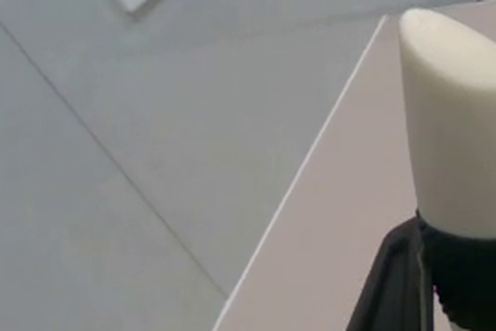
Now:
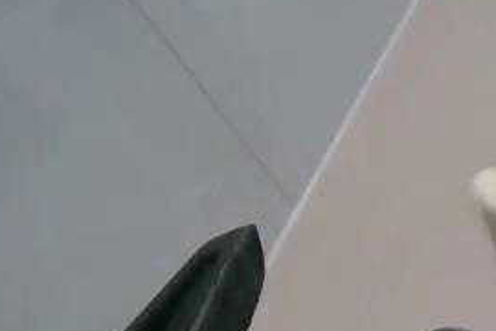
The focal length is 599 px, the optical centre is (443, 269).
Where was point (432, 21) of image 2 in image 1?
[351, 107]
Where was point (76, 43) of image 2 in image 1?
out of view
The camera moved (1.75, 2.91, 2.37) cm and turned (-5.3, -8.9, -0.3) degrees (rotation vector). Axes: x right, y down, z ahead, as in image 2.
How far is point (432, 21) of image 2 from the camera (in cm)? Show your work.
In image 1: (351, 107)
Lens distortion: small
Without the rotation = (351, 107) rotated by (5.3, 8.9, 0.3) degrees = (445, 48)
Parallax in y = 48 − 21 = 27 px
Pixels from centre = 48 − 269 = -221 px
Depth = (focal length × move down − pixels from centre × move ahead) / parallax = (599 × 2.91 − (-221) × 2.37) / 27 = (1743.09 − (-523.77)) / 27 = 2266.86 / 27 = 84.0 cm
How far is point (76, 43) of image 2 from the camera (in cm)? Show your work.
In image 1: out of view, so can't triangulate
Depth ≈ 43.3 cm
